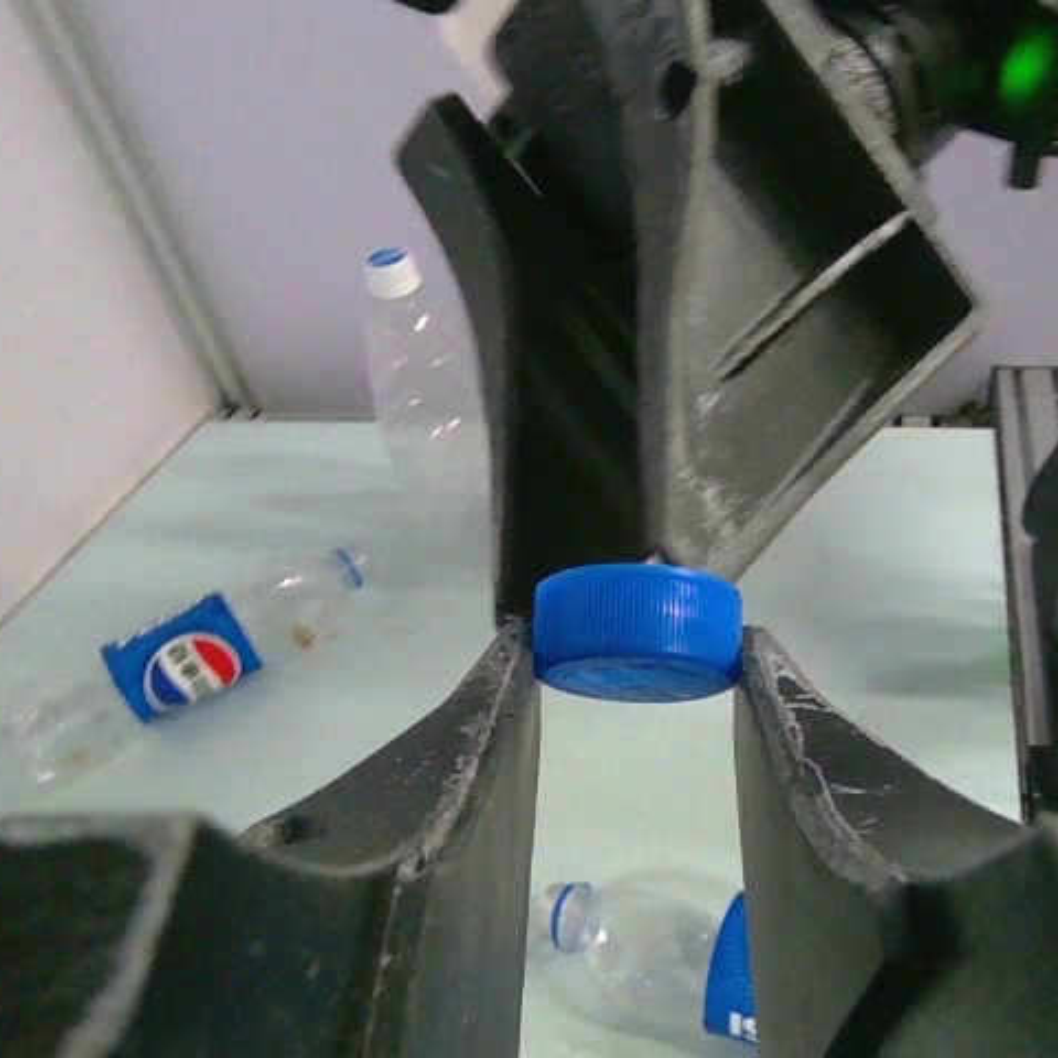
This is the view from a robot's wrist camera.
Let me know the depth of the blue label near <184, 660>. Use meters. 0.568 m
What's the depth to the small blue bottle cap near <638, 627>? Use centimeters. 12.2 cm
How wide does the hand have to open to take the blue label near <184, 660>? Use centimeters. 5.1 cm
